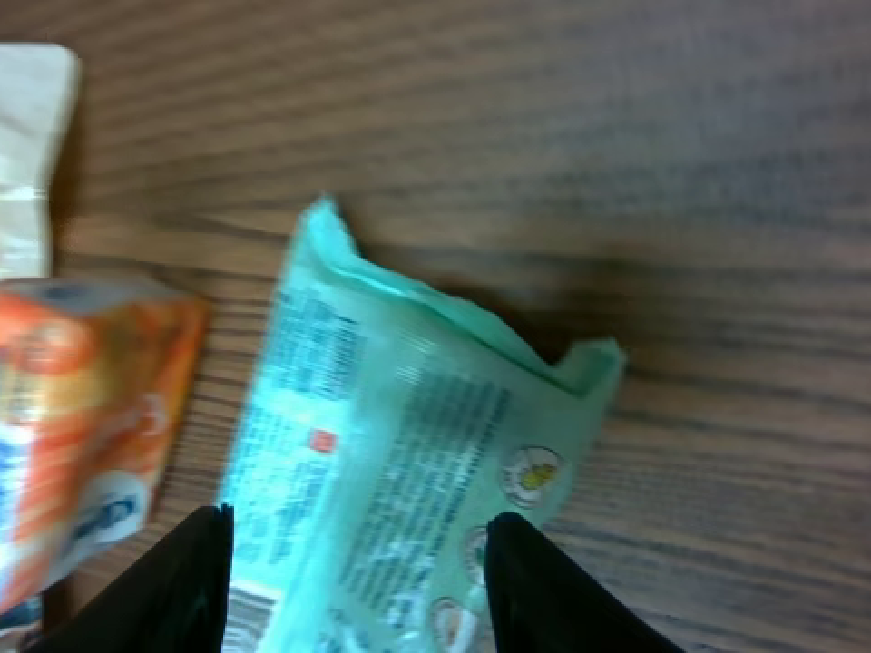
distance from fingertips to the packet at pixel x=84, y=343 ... 2.8 inches
